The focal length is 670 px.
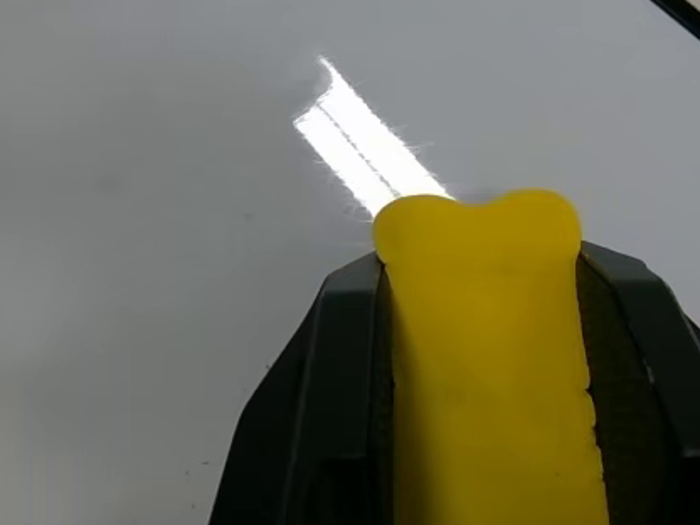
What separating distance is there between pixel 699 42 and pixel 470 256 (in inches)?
2.70

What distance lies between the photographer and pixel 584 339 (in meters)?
0.087

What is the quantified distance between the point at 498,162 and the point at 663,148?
30 mm

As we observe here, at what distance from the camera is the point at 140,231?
13.0 cm

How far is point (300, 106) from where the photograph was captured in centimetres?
13.0

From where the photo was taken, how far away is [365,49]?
13.0cm

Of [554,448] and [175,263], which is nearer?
[554,448]

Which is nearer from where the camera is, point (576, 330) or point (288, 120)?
point (576, 330)

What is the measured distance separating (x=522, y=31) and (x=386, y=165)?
0.038 meters

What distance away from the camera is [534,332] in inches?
3.45

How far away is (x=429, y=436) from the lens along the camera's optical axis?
3.35 inches

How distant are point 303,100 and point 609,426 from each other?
0.084m

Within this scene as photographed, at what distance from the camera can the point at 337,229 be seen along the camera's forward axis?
124 mm

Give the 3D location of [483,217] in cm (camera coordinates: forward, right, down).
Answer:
(9.2, 1.9, -0.6)

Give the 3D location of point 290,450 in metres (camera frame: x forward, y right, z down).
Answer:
(0.065, -0.005, 0.018)

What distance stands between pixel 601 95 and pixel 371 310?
69 millimetres

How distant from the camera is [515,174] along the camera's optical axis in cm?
11.9

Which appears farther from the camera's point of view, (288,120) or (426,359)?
(288,120)

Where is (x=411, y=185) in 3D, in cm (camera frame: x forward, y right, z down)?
(12.3, 1.2, -1.4)

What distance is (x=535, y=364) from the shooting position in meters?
0.086

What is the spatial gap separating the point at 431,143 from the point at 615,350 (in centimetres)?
6.0
